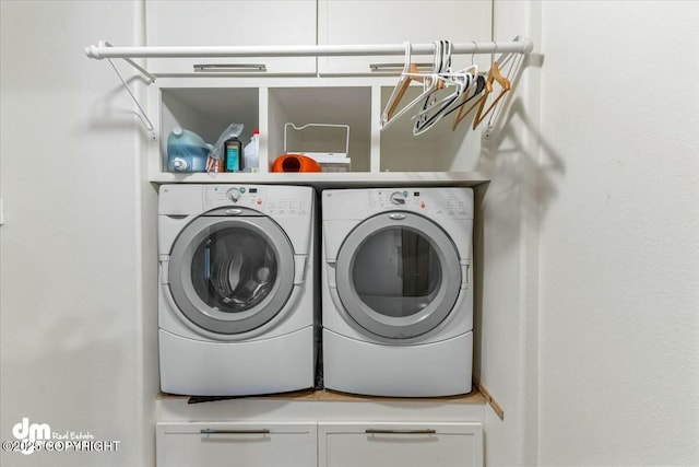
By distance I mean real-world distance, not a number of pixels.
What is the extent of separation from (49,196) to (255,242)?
0.76 meters

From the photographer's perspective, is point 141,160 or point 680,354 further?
point 141,160

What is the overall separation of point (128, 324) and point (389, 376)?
1.03m

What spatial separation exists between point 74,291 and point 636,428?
171cm

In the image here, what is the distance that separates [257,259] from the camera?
1.30m

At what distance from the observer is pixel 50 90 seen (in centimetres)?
113

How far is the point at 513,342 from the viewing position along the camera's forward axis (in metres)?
1.01

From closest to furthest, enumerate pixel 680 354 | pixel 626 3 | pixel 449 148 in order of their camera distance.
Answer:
pixel 680 354 < pixel 626 3 < pixel 449 148

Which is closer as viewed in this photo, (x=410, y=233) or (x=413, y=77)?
(x=413, y=77)

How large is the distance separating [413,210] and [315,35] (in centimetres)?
79

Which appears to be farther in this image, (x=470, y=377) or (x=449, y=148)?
(x=449, y=148)

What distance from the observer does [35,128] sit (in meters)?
1.13

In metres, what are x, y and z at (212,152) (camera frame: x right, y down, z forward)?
(-0.57, -0.34, 1.27)

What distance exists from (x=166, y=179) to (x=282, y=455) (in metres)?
1.18

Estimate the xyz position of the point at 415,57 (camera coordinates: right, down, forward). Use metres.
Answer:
(0.26, -0.68, 1.17)

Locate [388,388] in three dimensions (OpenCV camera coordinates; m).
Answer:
(0.16, 0.63, 1.22)

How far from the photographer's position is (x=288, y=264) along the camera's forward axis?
122 centimetres

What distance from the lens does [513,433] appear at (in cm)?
101

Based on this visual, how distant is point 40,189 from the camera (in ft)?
3.72

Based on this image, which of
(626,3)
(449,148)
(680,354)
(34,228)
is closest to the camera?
(680,354)

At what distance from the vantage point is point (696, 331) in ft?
1.67

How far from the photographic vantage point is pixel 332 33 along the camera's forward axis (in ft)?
3.92

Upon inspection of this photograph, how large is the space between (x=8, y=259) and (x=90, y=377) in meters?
0.54
